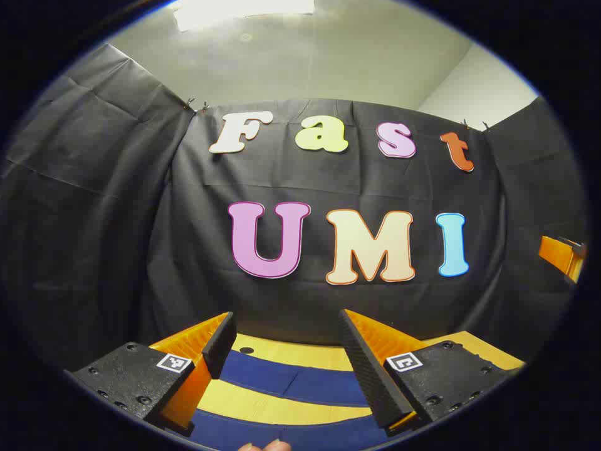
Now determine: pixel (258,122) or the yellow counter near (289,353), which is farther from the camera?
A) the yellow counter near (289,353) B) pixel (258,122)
B) pixel (258,122)
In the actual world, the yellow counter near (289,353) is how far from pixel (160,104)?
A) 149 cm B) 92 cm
A) 149 cm
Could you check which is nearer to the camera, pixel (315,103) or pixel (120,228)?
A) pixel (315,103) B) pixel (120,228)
B) pixel (120,228)
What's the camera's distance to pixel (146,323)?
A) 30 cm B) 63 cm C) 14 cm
B) 63 cm
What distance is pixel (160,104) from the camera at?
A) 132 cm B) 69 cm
B) 69 cm
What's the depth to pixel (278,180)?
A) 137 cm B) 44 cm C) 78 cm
C) 78 cm
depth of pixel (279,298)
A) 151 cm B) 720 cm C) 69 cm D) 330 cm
C) 69 cm
